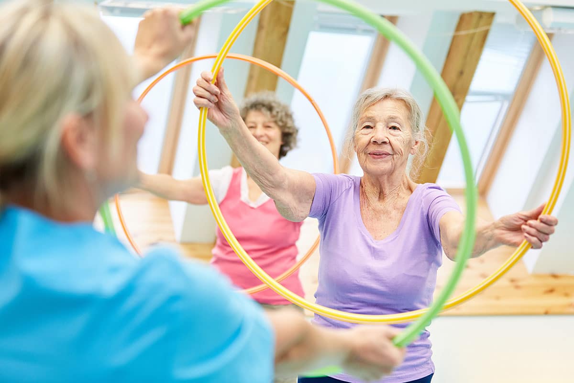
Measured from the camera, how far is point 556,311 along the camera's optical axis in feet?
15.5

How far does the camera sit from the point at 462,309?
4609 millimetres

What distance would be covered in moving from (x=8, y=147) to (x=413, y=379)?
1.58 m

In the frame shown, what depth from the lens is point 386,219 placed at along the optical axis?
2.20 meters

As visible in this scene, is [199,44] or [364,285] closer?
[364,285]

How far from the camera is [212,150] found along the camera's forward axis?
4.57m

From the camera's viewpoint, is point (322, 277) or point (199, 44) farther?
point (199, 44)

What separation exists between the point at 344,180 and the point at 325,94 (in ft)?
9.87

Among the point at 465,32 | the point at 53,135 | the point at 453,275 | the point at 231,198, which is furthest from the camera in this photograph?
the point at 465,32

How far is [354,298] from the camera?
2.13 meters

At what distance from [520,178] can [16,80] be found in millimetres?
4937

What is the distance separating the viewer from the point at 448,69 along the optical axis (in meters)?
4.43

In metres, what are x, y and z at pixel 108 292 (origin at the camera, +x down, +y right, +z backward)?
(0.13, -0.23, -0.86)

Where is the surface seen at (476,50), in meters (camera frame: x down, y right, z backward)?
(-0.91, 1.22, -4.36)

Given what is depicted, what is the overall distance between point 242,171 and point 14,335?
2514 mm

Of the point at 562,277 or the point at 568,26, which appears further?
the point at 562,277

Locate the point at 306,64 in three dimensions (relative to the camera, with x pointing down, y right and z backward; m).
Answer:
(-0.94, 0.15, -5.03)

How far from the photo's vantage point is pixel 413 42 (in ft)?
14.4

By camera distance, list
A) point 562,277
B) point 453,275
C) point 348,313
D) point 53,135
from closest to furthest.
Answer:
point 53,135 < point 453,275 < point 348,313 < point 562,277

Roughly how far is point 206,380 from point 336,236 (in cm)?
130

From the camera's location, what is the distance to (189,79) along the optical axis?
4.68 meters

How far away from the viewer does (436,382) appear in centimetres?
384

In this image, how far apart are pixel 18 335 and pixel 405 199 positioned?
1607 millimetres
